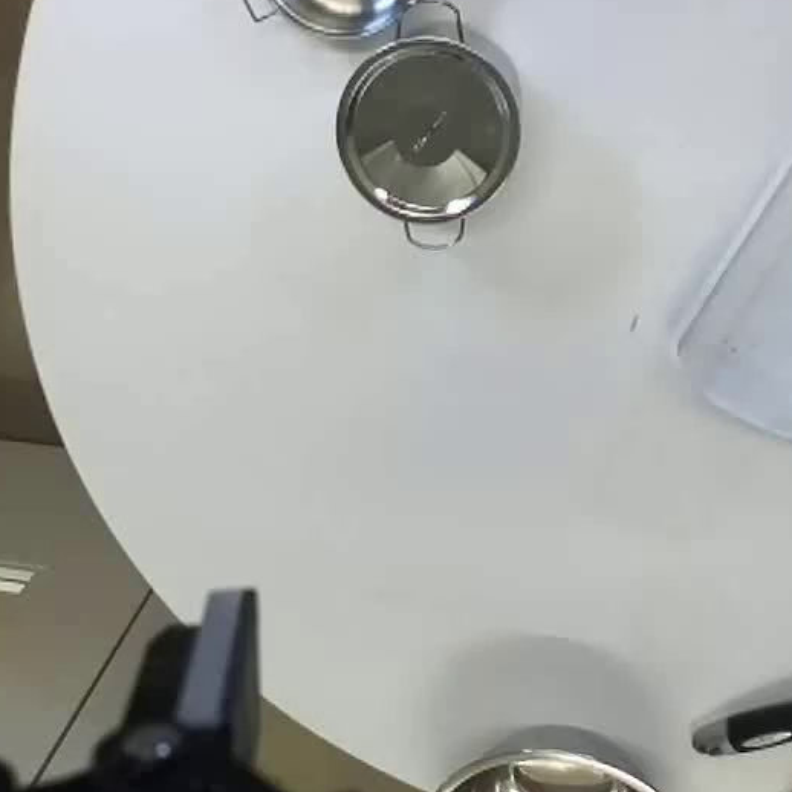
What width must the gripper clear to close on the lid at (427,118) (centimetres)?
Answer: The lid at (427,118) measures 9.5 centimetres across.
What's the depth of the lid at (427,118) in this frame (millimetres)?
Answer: The z-distance from the camera to the lid at (427,118) is 593 millimetres.
